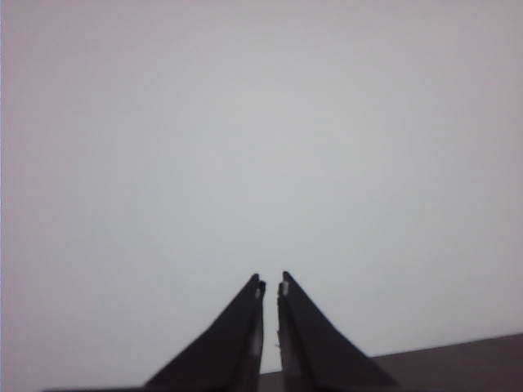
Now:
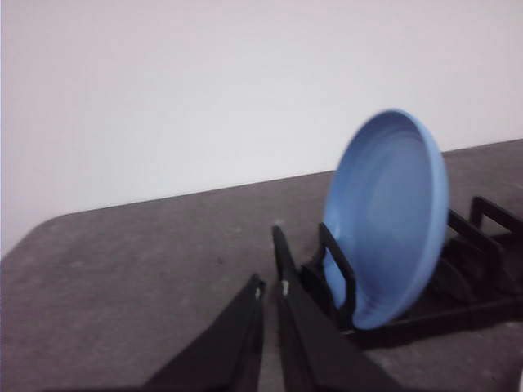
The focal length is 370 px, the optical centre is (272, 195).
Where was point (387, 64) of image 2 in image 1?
[439, 257]
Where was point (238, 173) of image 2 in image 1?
hidden
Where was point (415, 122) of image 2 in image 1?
out of view
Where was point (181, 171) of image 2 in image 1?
hidden
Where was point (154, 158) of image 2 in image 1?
hidden
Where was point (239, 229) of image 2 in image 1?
out of view
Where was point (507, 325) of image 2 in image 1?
out of view
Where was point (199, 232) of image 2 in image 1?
out of view
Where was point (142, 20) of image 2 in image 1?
[224, 233]
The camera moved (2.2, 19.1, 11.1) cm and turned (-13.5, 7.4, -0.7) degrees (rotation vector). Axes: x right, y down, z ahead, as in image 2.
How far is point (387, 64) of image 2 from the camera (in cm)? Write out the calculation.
In image 1: (439, 257)
Lens distortion: small
With the camera's turn undone = (439, 257) rotated by (13.5, -7.4, 0.7) degrees = (382, 170)
Disparity in y = 170 - 64 = 106 px
Pixels from centre = 170 - 195 = -25 px
Depth = (focal length * move down - pixels from centre * move ahead) / disparity = (370 * 19.1 - (-25) * 11.1) / 106 = (7067 - (-277.5)) / 106 = 7344.5 / 106 = 69.3 cm
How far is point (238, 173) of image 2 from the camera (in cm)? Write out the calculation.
In image 1: hidden, so can't triangulate
Depth ≈ 75.2 cm
